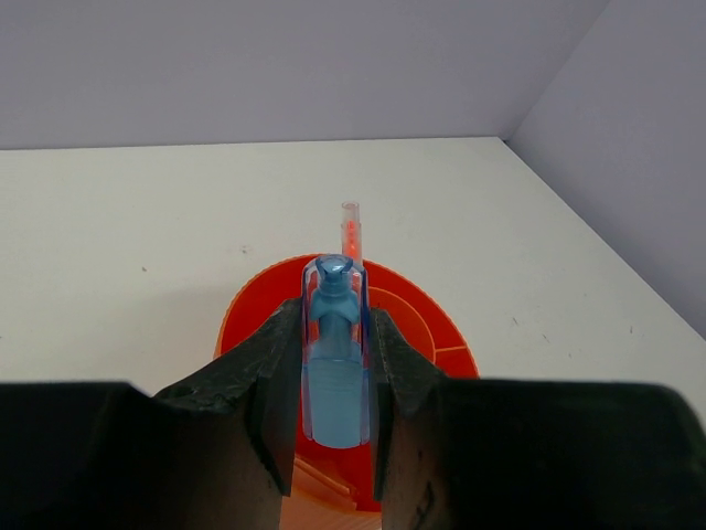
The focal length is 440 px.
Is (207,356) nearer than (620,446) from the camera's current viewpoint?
No

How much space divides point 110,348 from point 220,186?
0.623 feet

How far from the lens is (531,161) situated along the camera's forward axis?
0.741 metres

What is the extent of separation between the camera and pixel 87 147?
15.04 inches

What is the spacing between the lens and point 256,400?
0.074m

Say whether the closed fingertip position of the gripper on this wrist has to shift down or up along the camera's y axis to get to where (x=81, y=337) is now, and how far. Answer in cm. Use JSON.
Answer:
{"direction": "down", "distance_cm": 2.7}

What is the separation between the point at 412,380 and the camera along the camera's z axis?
0.084m

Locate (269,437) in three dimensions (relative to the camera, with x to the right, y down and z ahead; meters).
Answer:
(-0.016, 0.033, 0.084)

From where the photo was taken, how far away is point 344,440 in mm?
169

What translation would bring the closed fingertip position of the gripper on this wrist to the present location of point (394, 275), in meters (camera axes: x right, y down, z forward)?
(0.032, -0.013, 0.125)

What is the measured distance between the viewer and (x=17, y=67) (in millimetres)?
311

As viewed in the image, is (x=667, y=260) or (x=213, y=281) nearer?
(x=213, y=281)

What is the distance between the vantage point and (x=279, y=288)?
0.255m

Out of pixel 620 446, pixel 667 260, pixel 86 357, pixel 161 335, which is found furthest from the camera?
pixel 667 260

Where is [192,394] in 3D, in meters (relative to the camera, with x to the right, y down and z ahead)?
(-0.027, 0.021, 0.072)

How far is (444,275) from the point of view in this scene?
0.448 meters

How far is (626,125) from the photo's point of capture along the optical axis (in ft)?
2.027

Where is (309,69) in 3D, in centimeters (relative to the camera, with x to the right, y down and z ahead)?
(-4.4, -20.3, 43.9)

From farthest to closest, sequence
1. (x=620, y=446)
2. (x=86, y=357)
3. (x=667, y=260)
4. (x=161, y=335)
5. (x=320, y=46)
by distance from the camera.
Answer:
(x=667, y=260)
(x=320, y=46)
(x=161, y=335)
(x=86, y=357)
(x=620, y=446)

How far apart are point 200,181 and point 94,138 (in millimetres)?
95

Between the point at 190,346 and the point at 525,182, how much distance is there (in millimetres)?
556

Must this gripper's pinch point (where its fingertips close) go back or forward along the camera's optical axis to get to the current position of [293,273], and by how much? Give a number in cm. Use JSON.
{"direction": "forward", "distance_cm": 10.9}

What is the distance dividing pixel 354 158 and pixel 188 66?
217 millimetres

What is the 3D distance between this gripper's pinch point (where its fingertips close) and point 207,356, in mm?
183

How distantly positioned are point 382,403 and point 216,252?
30.3cm

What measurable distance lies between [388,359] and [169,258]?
11.33 inches
